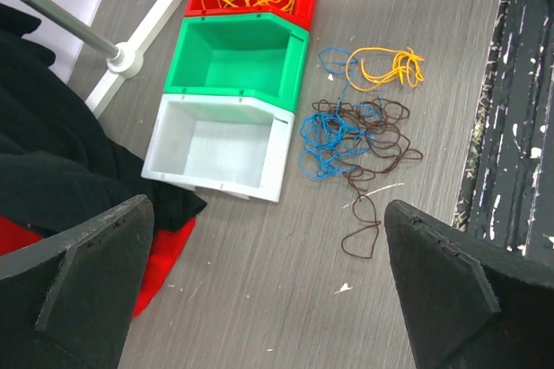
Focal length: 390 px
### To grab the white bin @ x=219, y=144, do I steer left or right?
Left.

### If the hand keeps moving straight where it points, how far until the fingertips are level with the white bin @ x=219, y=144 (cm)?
30.5cm in the pointing direction.

